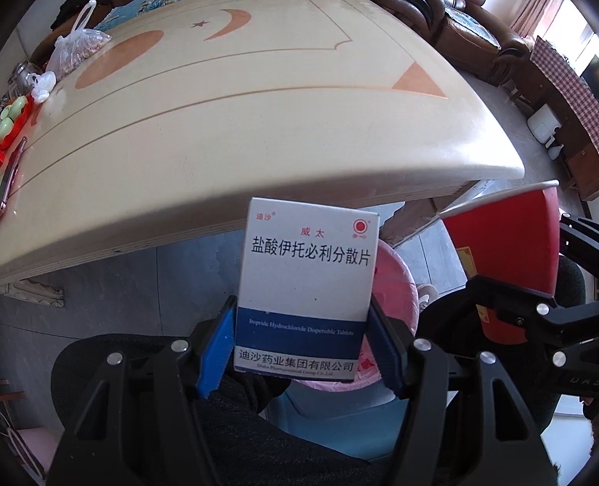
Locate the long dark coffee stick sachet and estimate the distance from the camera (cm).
No long dark coffee stick sachet visible.
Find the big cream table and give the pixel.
(264, 119)
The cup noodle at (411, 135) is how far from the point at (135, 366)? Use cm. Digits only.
No cup noodle in this image.
